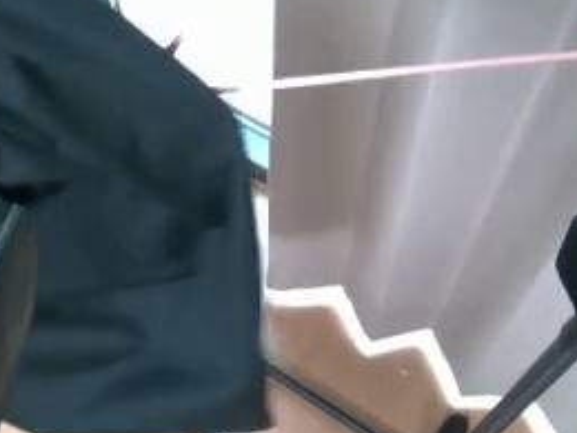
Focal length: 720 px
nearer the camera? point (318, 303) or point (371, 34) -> point (371, 34)
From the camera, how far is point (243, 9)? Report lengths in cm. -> 125.5
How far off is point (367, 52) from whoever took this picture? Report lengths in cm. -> 82.2
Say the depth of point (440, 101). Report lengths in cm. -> 81.1
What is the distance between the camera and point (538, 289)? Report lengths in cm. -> 93.0
